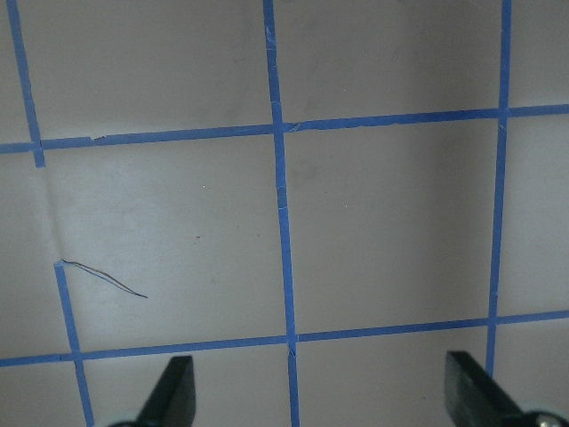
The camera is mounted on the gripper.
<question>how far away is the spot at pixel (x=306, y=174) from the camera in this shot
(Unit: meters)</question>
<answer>I'd estimate 0.441 meters.</answer>
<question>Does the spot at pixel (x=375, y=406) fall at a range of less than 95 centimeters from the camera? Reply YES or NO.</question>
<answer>YES</answer>
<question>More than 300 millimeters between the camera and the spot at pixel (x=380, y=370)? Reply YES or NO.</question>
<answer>YES</answer>
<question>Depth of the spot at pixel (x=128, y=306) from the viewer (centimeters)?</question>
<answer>It's roughly 46.3 centimeters from the lens.</answer>
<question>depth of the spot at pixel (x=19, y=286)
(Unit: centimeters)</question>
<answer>45.2 centimeters or so.</answer>
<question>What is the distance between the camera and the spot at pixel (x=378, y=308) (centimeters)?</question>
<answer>The spot at pixel (x=378, y=308) sits about 47.9 centimeters away.</answer>
